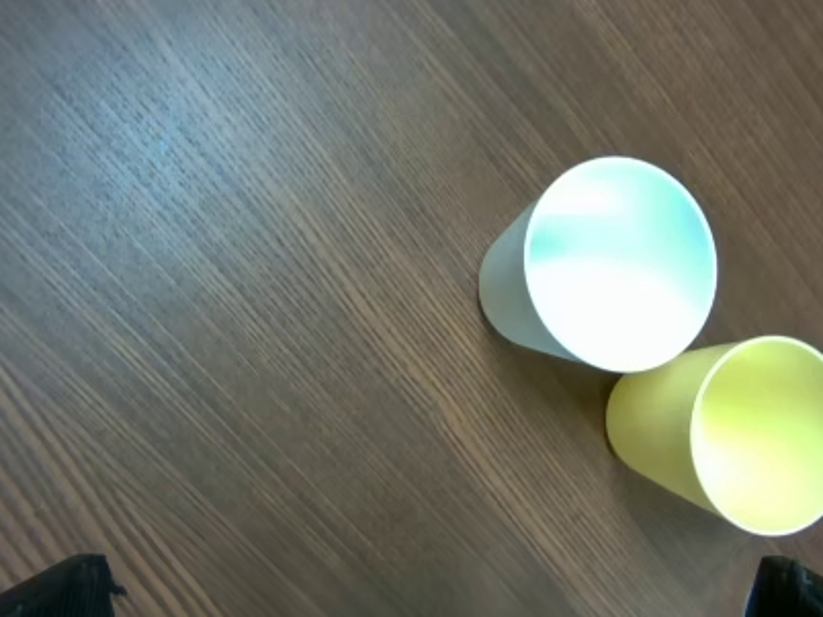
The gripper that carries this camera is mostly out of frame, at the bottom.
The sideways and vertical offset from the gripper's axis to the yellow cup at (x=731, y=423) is 0.139 m to the right and 0.094 m down.
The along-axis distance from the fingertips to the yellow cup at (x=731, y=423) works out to 0.194 m.
